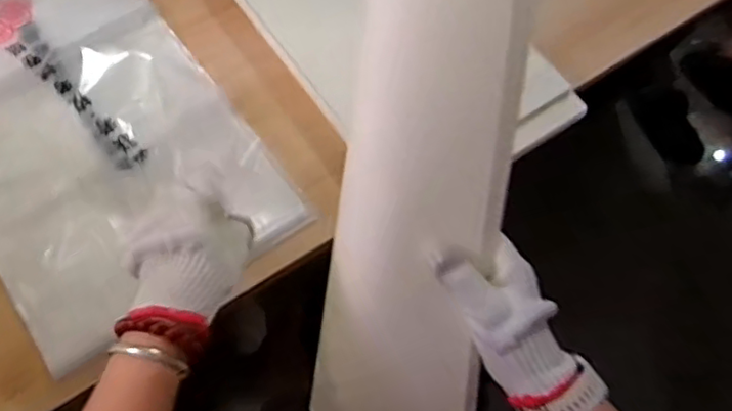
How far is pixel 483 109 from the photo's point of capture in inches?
17.87

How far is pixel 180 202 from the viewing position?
0.456 metres

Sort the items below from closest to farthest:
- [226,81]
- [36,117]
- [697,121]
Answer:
[36,117], [226,81], [697,121]

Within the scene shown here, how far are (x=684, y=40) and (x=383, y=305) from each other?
1.450m

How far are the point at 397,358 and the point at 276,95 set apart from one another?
1.105ft

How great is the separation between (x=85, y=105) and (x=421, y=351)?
1.334 ft

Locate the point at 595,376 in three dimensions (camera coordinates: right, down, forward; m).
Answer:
(0.155, 0.118, 0.493)

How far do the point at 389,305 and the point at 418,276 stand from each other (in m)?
0.030

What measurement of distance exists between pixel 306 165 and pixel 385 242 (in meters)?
0.208

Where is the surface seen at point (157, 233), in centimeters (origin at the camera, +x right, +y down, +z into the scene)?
(-15.2, 2.1, 44.1)

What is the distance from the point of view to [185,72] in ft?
2.200

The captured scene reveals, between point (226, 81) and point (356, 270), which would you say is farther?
point (226, 81)

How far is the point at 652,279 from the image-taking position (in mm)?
1708

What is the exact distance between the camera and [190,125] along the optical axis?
619mm

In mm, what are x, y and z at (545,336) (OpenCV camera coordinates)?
(124, 92, 495)

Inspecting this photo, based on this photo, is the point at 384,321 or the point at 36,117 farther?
the point at 36,117

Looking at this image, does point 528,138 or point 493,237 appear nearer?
point 493,237

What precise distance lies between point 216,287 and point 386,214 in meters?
0.137

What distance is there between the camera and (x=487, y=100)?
45.1 cm

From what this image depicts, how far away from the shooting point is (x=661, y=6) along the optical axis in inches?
37.12

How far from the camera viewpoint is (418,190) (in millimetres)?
477

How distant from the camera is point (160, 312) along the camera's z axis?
0.407 m

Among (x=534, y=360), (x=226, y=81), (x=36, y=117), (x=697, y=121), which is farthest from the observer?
(x=697, y=121)
